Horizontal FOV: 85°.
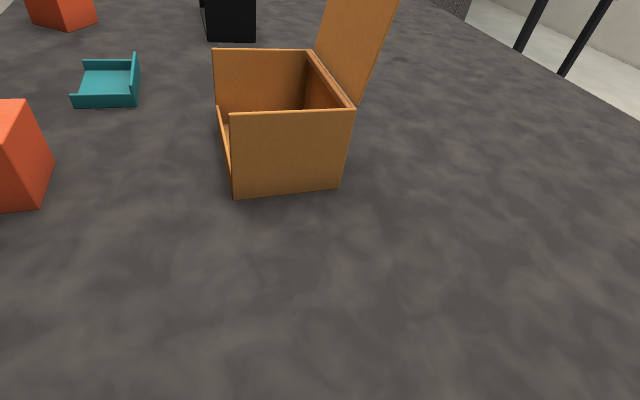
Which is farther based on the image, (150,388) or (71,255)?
(71,255)

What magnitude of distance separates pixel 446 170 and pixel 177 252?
36.5cm

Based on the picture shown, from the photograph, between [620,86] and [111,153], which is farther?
[620,86]

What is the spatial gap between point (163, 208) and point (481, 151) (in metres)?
0.46

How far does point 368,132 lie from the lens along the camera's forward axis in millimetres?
541

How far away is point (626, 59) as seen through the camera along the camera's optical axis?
154.40 inches

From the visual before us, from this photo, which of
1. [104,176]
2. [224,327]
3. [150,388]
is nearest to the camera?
[150,388]

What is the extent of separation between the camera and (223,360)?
10.48 inches

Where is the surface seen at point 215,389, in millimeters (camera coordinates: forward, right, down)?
(251, -75, 137)

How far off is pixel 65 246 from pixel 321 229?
0.798 feet

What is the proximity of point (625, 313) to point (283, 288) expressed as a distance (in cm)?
34.3

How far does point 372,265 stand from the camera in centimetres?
35.2

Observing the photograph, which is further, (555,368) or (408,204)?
(408,204)

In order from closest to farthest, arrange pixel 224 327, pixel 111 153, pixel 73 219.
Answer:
1. pixel 224 327
2. pixel 73 219
3. pixel 111 153

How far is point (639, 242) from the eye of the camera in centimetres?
43.3

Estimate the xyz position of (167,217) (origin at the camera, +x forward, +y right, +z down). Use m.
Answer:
(0.363, -0.159, 0.018)

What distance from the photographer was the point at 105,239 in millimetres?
333

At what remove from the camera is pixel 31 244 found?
0.32m

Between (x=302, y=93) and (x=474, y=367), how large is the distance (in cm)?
39.3

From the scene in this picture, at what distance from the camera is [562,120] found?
66.8cm

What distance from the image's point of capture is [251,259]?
338 mm

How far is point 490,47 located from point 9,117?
3.421ft

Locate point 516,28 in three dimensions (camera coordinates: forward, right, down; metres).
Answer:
(4.459, 2.515, -2.195)
